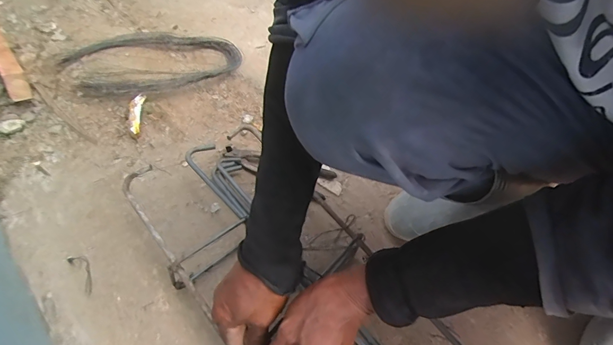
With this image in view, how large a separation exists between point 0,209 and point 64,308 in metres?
0.22

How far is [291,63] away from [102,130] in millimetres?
590

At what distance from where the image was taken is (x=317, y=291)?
33.1 centimetres

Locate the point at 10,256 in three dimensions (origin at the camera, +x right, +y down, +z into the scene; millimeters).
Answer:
(-422, 120, 497)

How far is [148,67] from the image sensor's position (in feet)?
2.62

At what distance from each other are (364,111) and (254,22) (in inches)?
33.13

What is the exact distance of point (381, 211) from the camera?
58.6cm

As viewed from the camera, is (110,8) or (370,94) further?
(110,8)

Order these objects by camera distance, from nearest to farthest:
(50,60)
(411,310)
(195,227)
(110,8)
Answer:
(411,310) → (195,227) → (50,60) → (110,8)

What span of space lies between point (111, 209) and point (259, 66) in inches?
17.09

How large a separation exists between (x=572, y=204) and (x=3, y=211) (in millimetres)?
738

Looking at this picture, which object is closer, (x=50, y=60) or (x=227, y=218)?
(x=227, y=218)

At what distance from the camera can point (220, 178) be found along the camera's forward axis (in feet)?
1.99

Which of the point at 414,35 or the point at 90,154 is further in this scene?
the point at 90,154

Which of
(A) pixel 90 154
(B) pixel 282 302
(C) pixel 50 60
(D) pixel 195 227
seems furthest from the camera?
(C) pixel 50 60

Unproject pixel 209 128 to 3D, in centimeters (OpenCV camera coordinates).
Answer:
(-20.1, -9.2, 72.1)

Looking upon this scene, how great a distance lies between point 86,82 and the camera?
2.518 ft

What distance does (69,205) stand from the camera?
576 mm

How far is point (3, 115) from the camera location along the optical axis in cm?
66.1

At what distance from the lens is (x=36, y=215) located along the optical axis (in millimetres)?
560

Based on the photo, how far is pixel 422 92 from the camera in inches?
7.97

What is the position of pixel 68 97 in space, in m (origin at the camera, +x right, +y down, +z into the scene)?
(-0.501, -0.157, 0.735)

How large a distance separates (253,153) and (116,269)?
298 mm
